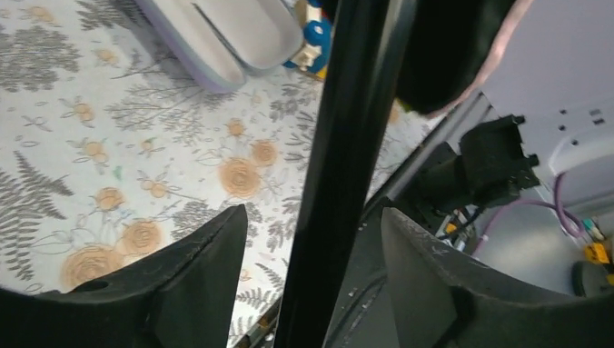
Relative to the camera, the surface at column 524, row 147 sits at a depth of 15.3 inches.
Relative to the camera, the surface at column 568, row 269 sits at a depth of 25.7 inches.
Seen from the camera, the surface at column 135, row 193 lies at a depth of 12.7 inches.
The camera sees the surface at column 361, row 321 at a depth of 15.4 inches.
